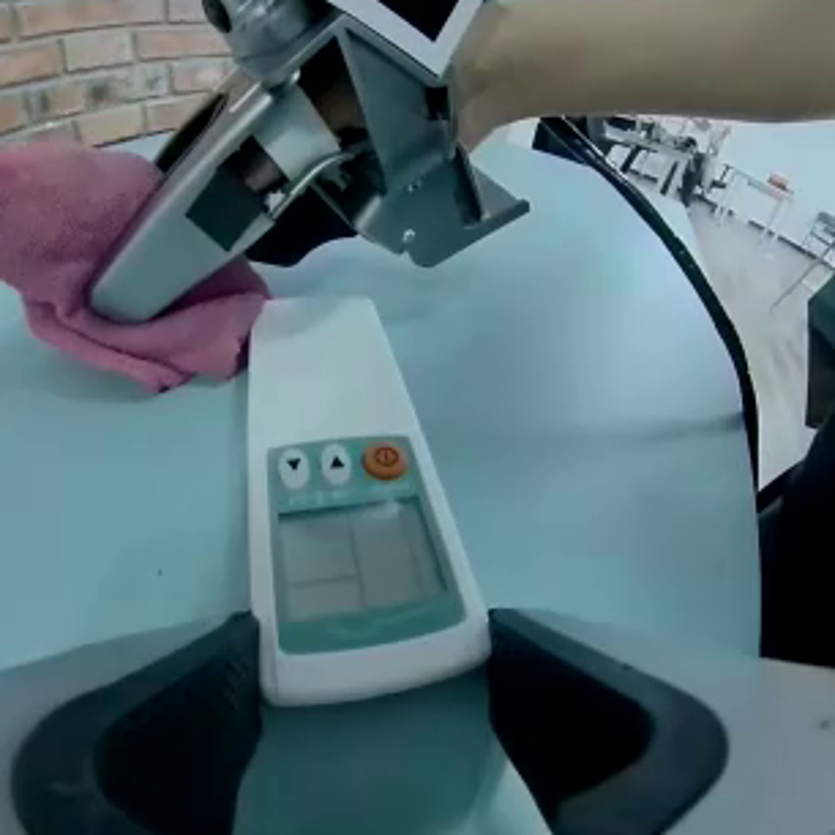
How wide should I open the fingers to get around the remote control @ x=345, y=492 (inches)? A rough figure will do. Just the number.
2

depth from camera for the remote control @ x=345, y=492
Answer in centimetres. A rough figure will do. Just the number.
11

